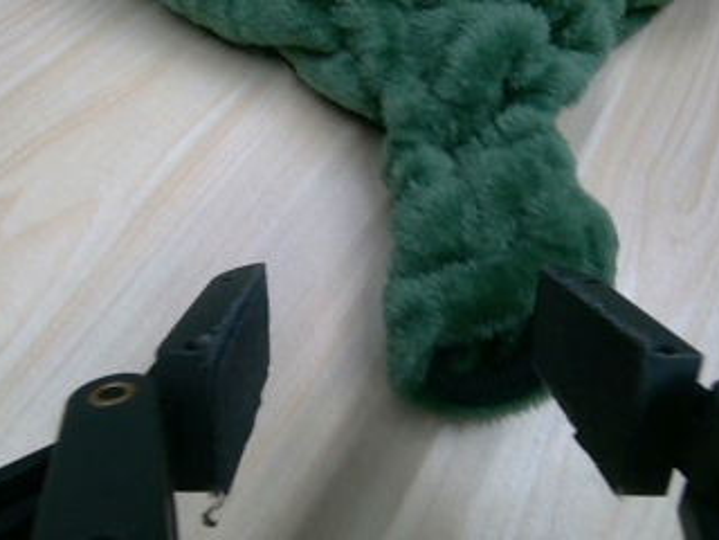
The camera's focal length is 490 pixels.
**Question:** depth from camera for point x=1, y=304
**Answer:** 137 millimeters

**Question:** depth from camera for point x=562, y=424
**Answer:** 137 millimeters

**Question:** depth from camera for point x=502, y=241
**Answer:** 110 millimeters

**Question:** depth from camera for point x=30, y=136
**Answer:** 161 millimeters

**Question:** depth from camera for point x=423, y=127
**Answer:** 145 millimeters

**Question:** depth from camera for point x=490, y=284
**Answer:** 107 millimeters

